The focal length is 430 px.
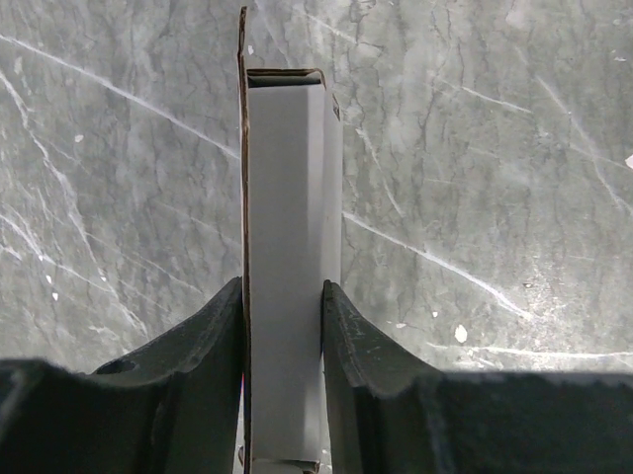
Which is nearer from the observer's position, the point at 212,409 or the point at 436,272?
the point at 212,409

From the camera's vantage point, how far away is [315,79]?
0.13 m

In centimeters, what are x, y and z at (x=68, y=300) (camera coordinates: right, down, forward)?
(-14.5, 3.7, 24.5)

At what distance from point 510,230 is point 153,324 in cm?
19.2

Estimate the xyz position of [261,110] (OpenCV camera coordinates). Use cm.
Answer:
(-1.6, -3.7, 12.3)

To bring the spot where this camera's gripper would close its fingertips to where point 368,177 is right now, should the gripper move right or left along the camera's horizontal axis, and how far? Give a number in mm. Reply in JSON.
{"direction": "right", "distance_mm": 35}

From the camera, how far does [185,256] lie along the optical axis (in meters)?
0.23

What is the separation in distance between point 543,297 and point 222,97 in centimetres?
18.2

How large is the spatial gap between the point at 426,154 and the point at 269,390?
0.426ft

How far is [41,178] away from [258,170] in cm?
18.3

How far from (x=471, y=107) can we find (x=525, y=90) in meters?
0.02

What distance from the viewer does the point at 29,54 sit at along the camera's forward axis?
23.1 cm

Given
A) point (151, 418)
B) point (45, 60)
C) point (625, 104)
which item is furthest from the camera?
point (45, 60)

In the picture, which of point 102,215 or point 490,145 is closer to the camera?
point 490,145

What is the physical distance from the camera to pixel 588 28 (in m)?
0.18

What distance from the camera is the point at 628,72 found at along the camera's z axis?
18.2cm

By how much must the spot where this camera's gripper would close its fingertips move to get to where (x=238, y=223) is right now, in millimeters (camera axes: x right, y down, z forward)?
(-30, -25, 71)

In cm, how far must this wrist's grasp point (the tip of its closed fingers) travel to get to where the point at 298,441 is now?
4.9

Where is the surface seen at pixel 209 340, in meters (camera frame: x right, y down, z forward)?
(-0.023, 0.022, 0.091)

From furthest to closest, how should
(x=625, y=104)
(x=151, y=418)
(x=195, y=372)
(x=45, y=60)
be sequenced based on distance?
(x=45, y=60), (x=625, y=104), (x=195, y=372), (x=151, y=418)

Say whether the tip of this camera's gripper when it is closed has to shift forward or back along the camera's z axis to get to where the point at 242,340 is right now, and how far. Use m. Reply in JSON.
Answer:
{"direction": "back", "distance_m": 0.033}

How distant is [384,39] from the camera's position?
19.8 cm

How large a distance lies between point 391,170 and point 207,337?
0.14 meters

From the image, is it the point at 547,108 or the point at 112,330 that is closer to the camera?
the point at 547,108

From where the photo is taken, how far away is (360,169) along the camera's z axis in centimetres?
20.6

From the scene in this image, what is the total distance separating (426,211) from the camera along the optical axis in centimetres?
20.3

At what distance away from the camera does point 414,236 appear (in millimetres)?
206
